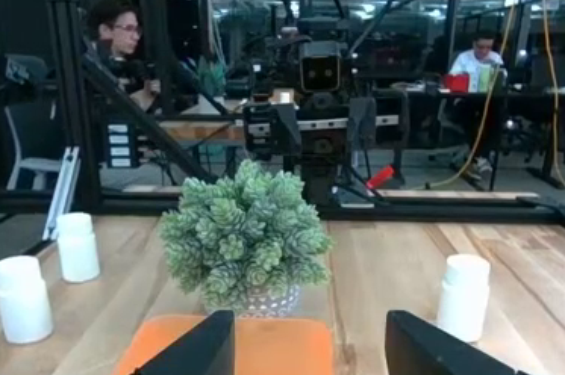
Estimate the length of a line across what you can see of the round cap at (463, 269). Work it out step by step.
Actual size ~ 3.5 cm
Edge pixels: (447, 269), (490, 269)
Apparent size = 490 - 447 = 43 px
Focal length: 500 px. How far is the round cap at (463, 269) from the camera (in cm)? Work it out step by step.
Depth = focal length * actual size / apparent size = 500 * 3.5 / 43 = 40.7 cm
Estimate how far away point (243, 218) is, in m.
0.397
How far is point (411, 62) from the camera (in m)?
3.974
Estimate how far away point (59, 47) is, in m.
0.697
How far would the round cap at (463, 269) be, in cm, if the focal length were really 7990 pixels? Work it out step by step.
Depth = focal length * actual size / apparent size = 7990 * 3.5 / 43 = 650.3 cm
